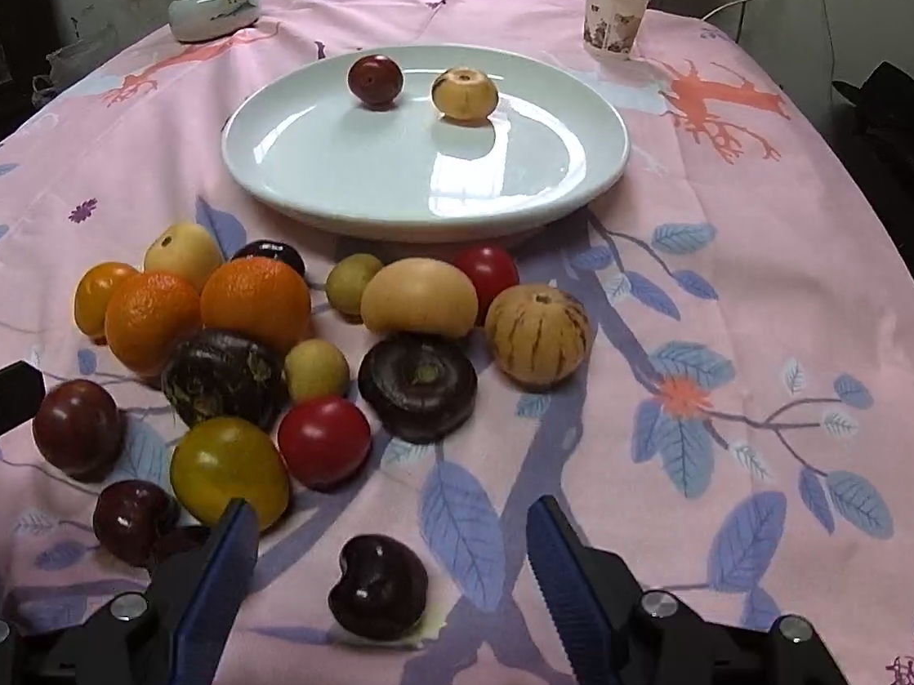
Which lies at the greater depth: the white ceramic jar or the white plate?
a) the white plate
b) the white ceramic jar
b

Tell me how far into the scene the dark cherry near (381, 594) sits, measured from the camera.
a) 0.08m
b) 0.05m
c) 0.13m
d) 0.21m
c

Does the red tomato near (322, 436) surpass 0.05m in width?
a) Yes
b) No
b

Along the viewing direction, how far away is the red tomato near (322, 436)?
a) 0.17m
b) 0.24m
a

